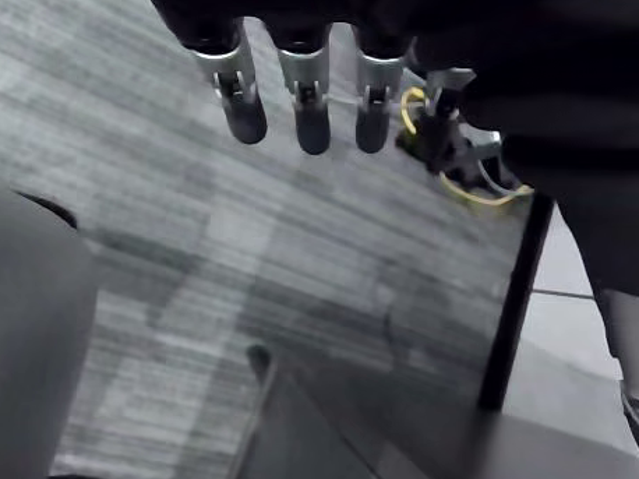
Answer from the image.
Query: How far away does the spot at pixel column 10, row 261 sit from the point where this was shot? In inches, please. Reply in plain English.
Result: From where the picture was taken, the spot at pixel column 10, row 261 is about 7.8 in away.
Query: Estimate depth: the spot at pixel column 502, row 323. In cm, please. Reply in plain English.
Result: The spot at pixel column 502, row 323 appears at a camera distance of 79.5 cm.
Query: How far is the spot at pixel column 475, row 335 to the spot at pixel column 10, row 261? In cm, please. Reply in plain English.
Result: The spot at pixel column 475, row 335 and the spot at pixel column 10, row 261 sit about 74.7 cm from each other.
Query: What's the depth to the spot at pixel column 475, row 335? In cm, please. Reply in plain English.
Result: The estimated depth of the spot at pixel column 475, row 335 from the camera is 78.1 cm.
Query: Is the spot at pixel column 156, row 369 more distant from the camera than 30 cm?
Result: yes
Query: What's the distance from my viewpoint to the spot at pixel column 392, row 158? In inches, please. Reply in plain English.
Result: The spot at pixel column 392, row 158 lies at roughly 28.6 in from the camera.
